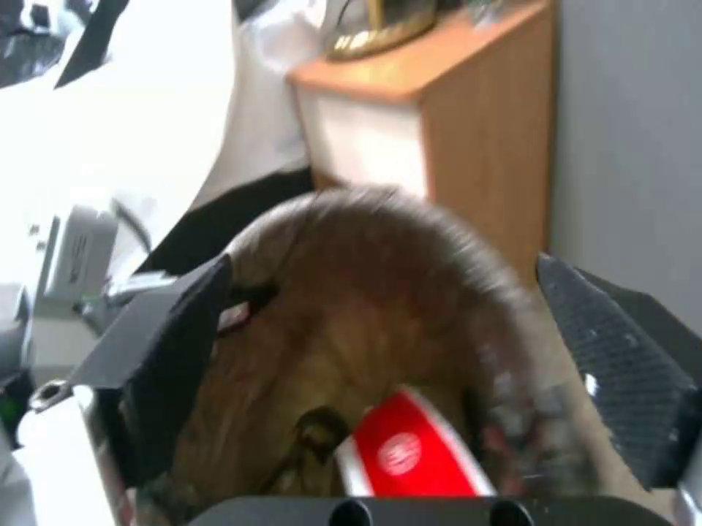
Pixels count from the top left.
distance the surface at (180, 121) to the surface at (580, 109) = 69 centimetres
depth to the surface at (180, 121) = 61 centimetres
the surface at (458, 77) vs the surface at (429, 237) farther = The surface at (458, 77)
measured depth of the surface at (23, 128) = 56 centimetres
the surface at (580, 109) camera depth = 61 centimetres
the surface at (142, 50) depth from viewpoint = 60 centimetres
